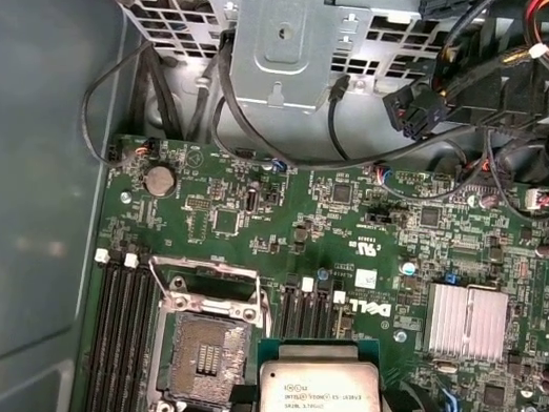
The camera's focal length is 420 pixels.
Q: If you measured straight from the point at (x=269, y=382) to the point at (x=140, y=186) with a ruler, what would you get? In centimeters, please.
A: 17.9 cm.
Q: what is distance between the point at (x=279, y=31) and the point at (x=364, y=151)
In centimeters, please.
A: 11.8 cm.
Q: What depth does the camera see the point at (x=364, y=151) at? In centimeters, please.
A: 29.1 cm.
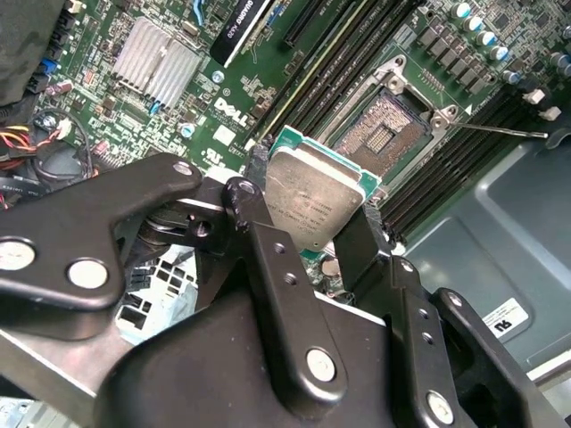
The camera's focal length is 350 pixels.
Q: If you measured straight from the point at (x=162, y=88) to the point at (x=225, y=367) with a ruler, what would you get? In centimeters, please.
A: 22.2 cm.
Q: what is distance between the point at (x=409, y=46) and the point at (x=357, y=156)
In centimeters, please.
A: 8.2 cm.
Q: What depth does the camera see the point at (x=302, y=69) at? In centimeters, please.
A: 24.0 cm.
